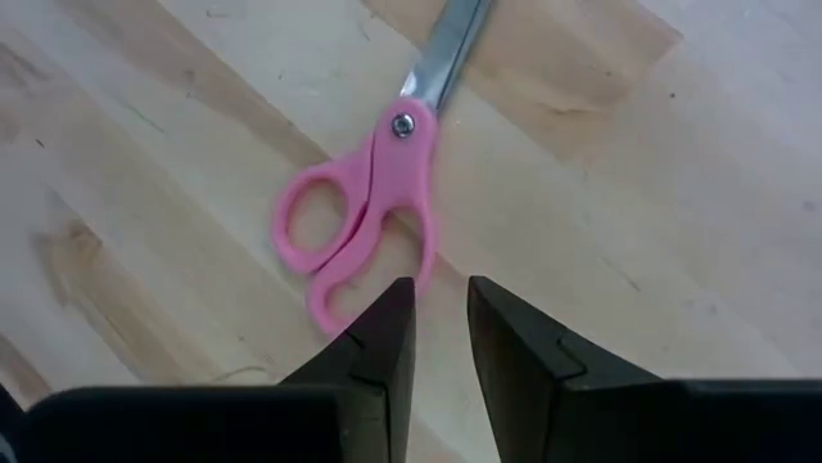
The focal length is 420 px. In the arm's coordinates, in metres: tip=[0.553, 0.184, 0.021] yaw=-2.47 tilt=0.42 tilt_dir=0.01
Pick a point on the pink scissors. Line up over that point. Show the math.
Pink scissors: at (373, 193)
Spot straight below the gripper: (466, 282)
Offset right in the image ≈ -0.028 m
Offset up in the image ≈ 0.027 m
Image right, in the arm's axes = (cos(yaw), sin(yaw)) = (cos(-2.47), sin(-2.47)) = (-0.783, -0.622)
Image up, in the arm's axes = (-sin(yaw), cos(yaw)) = (0.622, -0.783)
Move = offset right × image right + offset up × image up = -0.028 × (-0.783, -0.622) + 0.027 × (0.622, -0.783) = (0.039, -0.004) m
Goal = tip + move = (0.553, 0.184) + (0.039, -0.004) = (0.592, 0.180) m
Distance to move = √(0.039² + (-0.004)²) = 0.039 m
Lined up already (within 0.02 m)? 0.039 ≥ 0.02, so no
